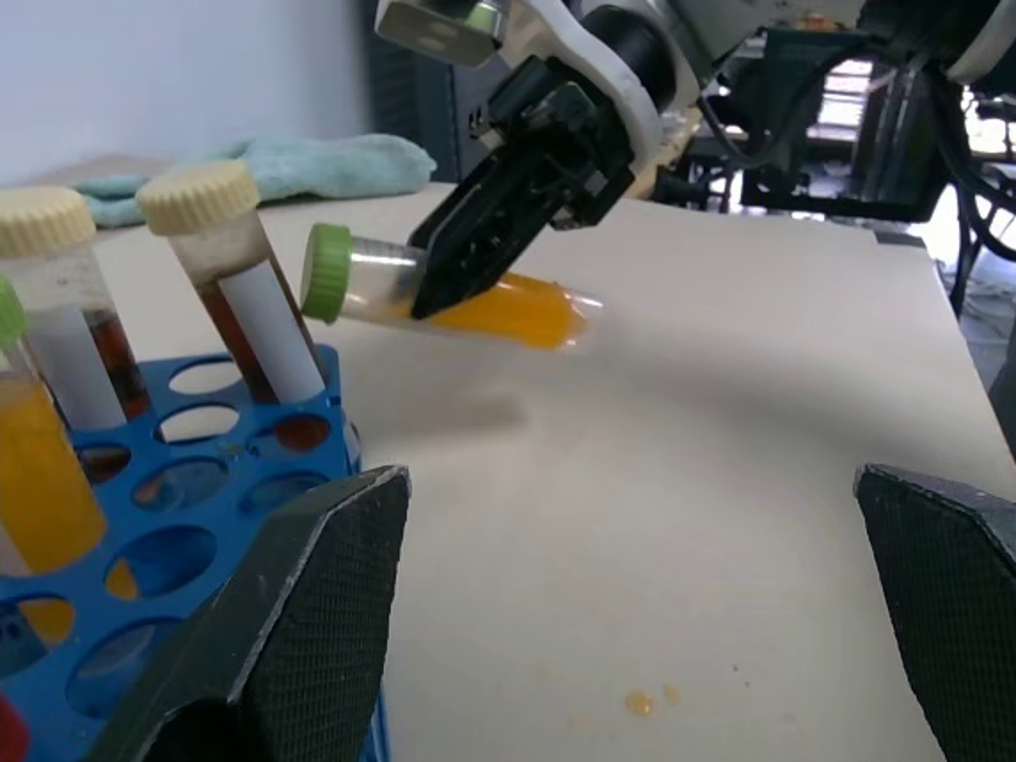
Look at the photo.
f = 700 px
Operator: How far away does the green cap located at [329, 240] sit from the point where this was shot? No need to be exact.
Robot: 243 millimeters
Operator: What's the actual width across the green cap located at [329, 240]? No need to be exact.
Robot: 15 millimeters
Operator: What is the longest dimension of the green cap located at [329, 240]? No need to be exact.
Robot: 33 millimeters
